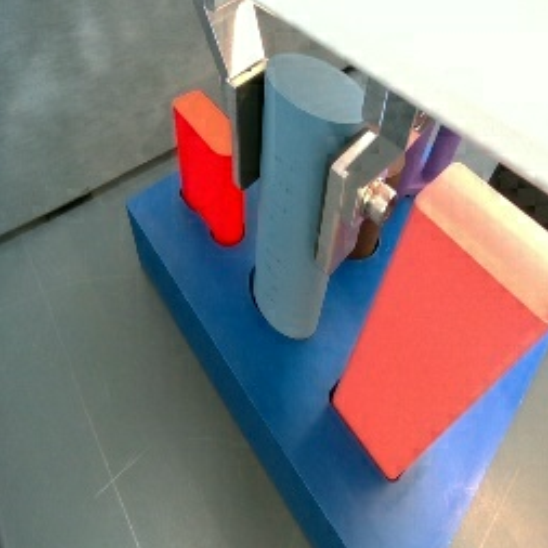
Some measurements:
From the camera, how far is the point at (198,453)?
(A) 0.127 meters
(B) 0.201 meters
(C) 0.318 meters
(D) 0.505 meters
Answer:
(B) 0.201 meters
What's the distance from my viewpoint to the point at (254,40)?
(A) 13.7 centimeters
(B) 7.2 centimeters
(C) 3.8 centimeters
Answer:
(A) 13.7 centimeters
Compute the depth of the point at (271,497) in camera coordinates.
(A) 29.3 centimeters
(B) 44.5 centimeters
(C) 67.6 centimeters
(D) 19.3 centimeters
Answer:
(D) 19.3 centimeters
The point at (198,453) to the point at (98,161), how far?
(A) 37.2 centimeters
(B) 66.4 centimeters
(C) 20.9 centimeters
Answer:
(C) 20.9 centimeters
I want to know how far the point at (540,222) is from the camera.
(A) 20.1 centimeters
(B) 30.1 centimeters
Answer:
(B) 30.1 centimeters
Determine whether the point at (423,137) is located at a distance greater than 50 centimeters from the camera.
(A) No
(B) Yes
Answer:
(A) No
